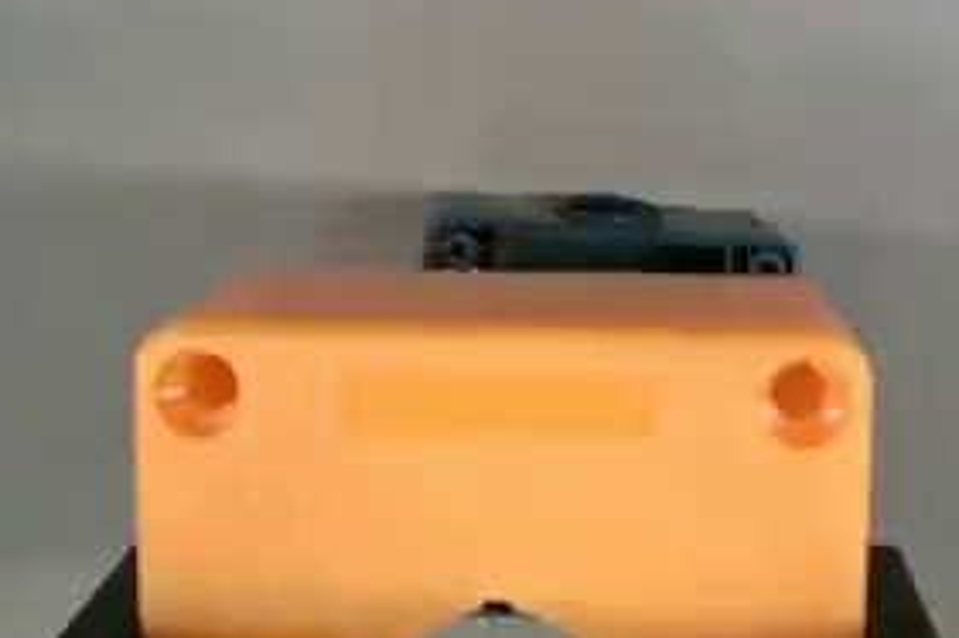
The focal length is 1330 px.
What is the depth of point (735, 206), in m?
0.273
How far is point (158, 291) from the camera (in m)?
0.267
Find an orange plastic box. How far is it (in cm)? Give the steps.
Pixel: (622, 458)
Edge pixels: (145, 614), (861, 614)
Apparent size = 861 - 145 = 716 px
Physical size ~ 6.8 cm
Distance = focal length * physical size / apparent size = 1330 * 6.8 / 716 = 12.6 cm
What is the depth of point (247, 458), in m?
0.125
